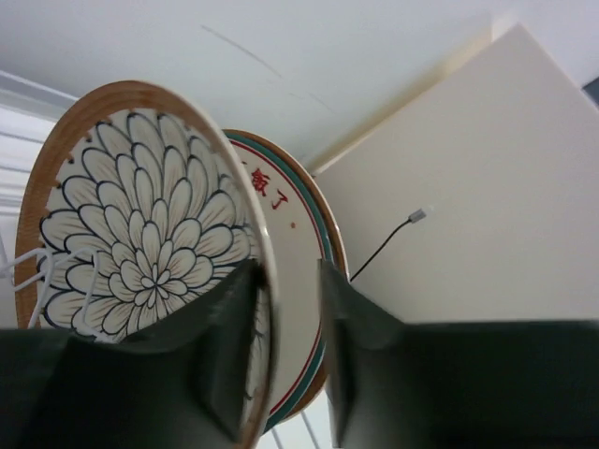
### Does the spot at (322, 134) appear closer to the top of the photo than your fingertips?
yes

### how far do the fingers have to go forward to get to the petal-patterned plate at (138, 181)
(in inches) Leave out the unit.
2.0

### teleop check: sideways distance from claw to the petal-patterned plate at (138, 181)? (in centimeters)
left by 7.4

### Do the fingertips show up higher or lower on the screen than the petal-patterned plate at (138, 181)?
lower

